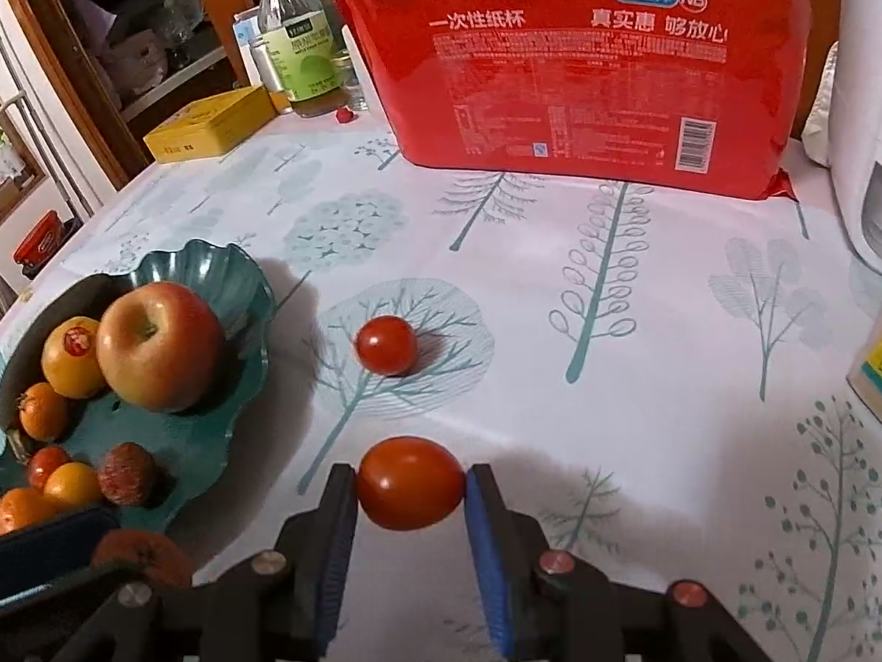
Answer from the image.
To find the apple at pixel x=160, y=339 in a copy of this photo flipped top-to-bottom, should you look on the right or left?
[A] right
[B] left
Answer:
[B] left
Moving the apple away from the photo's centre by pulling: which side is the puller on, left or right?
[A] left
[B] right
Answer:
[A] left
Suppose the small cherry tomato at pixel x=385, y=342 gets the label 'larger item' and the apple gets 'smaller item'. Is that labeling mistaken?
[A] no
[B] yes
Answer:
[B] yes
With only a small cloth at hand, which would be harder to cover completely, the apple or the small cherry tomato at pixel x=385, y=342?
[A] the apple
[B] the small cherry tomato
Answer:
[A] the apple
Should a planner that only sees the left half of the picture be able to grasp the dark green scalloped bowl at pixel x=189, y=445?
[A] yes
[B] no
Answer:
[A] yes
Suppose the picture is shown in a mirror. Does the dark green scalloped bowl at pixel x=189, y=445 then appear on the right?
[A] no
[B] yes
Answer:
[B] yes
